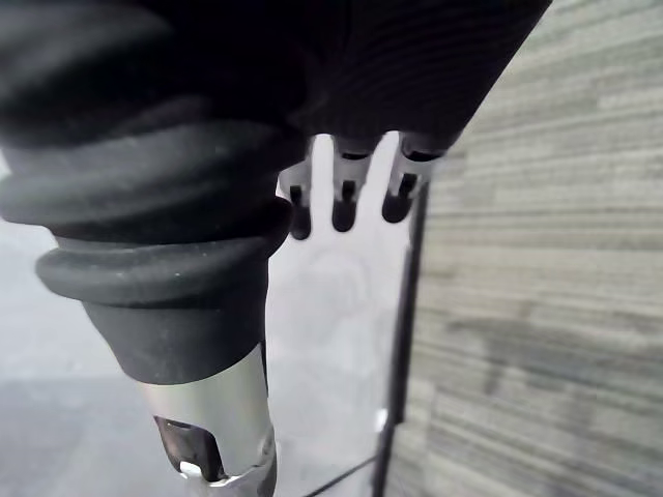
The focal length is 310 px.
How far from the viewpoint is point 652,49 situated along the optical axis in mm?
455

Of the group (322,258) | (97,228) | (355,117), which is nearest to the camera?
(97,228)

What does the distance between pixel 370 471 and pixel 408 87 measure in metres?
0.721

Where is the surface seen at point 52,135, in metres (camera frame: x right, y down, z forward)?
(-0.038, -0.017, 0.044)

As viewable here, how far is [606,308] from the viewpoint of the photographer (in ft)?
1.559

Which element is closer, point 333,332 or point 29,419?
point 29,419

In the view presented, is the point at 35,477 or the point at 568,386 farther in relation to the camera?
the point at 568,386

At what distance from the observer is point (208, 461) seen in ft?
0.255

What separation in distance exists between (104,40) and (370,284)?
54.4cm

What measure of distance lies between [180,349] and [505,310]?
2.012 feet

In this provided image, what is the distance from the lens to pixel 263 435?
3.48 inches

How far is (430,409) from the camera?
63.1 centimetres

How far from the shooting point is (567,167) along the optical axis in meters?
0.517

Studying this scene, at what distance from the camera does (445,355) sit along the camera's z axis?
0.620 meters

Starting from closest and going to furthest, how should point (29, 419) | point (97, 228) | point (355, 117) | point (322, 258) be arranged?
point (97, 228), point (355, 117), point (29, 419), point (322, 258)

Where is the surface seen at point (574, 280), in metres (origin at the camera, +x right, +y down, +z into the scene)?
(0.400, 0.033, 0.503)

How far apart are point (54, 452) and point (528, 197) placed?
0.695 m

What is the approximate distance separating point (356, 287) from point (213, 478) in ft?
1.513

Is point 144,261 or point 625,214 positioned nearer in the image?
point 144,261

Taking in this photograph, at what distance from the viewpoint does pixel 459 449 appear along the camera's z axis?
591 mm

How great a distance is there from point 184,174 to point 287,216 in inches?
1.03

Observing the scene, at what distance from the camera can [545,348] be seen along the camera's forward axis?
0.520 m

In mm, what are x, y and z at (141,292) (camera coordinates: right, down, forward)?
(-31, 6, 54)
